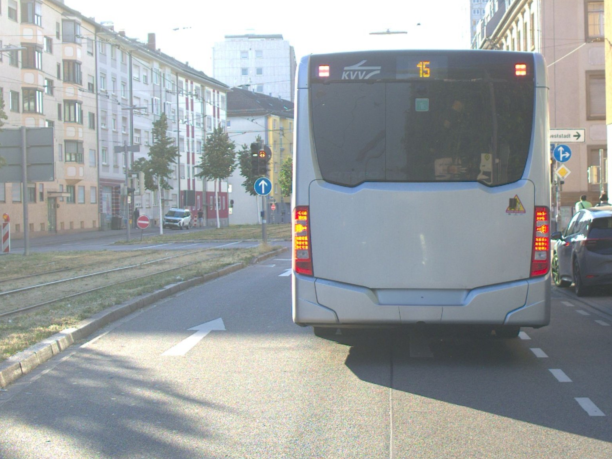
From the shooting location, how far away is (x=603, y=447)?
29.2 feet

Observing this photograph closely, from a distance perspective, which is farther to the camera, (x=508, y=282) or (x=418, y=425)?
(x=508, y=282)

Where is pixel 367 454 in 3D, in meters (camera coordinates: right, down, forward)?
(0.39, 1.42, 8.61)

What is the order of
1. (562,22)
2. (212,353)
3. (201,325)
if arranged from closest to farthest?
1. (212,353)
2. (201,325)
3. (562,22)

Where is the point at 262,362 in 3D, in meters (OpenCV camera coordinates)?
(-0.44, 1.35, 13.90)

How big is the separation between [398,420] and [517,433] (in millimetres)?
993

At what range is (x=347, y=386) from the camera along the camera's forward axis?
12.0 metres

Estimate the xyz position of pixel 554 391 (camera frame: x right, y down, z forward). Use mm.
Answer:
(2170, 1406, 11860)

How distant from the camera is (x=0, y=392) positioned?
11.0 m

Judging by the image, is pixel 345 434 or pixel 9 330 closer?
pixel 345 434

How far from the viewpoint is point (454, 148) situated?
12.9m

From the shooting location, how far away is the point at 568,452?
344 inches

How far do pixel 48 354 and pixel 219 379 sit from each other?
206cm

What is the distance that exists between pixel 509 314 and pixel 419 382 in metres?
1.29

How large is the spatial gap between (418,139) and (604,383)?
9.38ft

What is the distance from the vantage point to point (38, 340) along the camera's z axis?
579 inches

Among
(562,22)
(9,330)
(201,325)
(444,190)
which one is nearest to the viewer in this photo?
(444,190)

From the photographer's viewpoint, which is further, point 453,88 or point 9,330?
point 9,330

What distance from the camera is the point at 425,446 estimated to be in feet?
29.1

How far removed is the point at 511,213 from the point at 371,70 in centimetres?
191

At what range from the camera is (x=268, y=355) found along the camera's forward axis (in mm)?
14411

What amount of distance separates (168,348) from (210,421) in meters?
5.37

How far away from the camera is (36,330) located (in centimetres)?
1631
